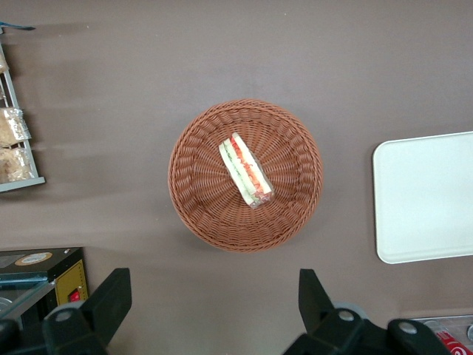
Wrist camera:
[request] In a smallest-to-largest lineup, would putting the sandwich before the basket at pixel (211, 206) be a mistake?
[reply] no
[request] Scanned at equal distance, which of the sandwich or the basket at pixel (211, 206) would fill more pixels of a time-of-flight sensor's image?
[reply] the basket
